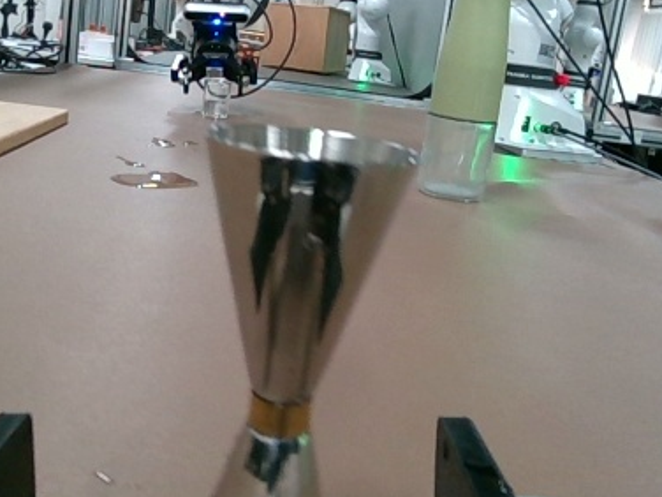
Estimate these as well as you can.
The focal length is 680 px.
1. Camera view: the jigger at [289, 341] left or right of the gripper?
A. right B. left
A.
